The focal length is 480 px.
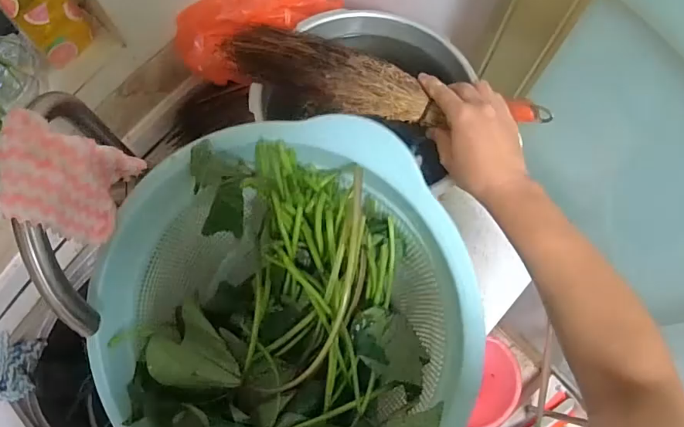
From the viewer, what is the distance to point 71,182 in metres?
0.30

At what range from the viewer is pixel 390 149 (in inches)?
12.40

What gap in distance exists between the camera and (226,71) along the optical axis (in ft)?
1.84

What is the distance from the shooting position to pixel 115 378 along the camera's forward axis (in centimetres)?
35.2

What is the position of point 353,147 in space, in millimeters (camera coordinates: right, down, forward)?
(8, -45, 319)

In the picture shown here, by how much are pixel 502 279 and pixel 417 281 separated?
1.013ft

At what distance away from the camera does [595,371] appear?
0.948 ft

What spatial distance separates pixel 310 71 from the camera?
0.48m

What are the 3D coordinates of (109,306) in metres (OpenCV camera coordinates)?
(-0.191, 0.073, 0.352)

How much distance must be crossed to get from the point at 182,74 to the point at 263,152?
38.3 cm

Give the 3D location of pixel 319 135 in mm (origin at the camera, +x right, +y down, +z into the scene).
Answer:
(-15, -54, 325)

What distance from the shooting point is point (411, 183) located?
1.021ft

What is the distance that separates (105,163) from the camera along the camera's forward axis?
33.3 cm

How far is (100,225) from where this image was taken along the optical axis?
13.55 inches
